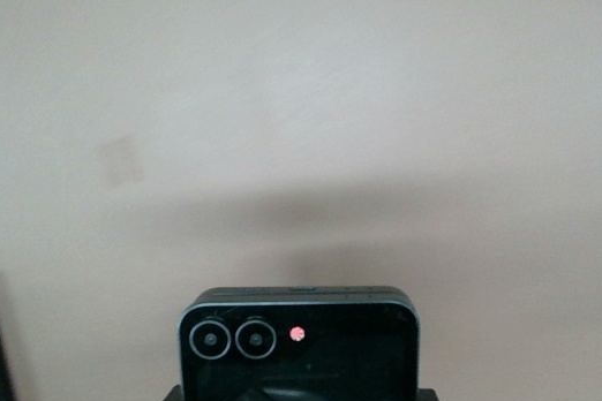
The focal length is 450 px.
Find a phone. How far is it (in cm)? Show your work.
Pixel: (301, 373)
Edge pixels: (183, 396), (415, 396)
Span in the image = 415 - 183 = 232 px
Physical span ~ 7.0 cm
Depth = focal length * physical span / span in the image = 450 * 7.0 / 232 = 13.6 cm
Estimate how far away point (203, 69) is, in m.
0.283
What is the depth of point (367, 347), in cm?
13.2
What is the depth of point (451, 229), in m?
0.314
